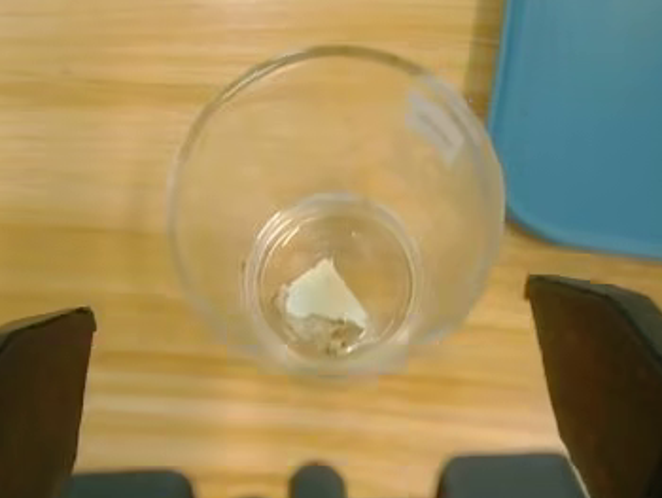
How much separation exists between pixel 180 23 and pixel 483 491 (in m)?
0.22

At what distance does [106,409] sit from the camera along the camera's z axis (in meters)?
0.19

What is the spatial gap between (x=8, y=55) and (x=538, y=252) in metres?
0.21

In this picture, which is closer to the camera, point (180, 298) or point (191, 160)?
point (191, 160)

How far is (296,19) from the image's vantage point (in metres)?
0.23

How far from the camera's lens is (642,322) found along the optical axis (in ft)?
0.29

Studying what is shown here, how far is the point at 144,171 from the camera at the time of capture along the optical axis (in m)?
0.21

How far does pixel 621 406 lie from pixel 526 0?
18.3 cm

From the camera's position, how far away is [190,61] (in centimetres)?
22.5

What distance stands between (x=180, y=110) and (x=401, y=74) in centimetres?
11.6

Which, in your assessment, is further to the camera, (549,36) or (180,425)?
(549,36)

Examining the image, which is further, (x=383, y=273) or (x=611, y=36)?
(x=611, y=36)

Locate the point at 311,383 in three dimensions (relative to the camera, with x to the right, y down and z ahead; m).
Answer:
(-0.007, 0.046, 0.191)

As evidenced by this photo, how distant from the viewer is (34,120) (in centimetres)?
21.9

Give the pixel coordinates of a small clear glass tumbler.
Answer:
[339, 213]

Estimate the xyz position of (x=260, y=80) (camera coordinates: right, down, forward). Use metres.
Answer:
(-0.015, -0.035, 0.125)

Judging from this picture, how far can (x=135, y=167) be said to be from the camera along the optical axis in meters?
0.21

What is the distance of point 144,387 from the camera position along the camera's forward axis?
0.628 feet
